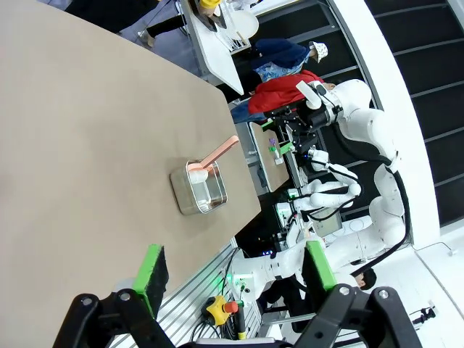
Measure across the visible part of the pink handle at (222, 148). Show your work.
Actual size ≈ 11.1 cm
Endpoints: (201, 166), (237, 136)
Size in pixels = √((237 - 201)² + (166 - 136)²) = 47 px
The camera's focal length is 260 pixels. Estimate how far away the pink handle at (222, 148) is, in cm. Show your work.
Depth = focal length × actual size / size in pixels = 260 × 11.1 / 47 = 61.4 cm
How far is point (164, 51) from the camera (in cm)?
256.7
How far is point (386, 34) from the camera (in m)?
3.445
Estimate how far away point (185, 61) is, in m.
2.985
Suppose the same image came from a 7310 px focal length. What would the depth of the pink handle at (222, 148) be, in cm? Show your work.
Depth = focal length × actual size / size in pixels = 7310 × 11.1 / 47 = 1726.4 cm
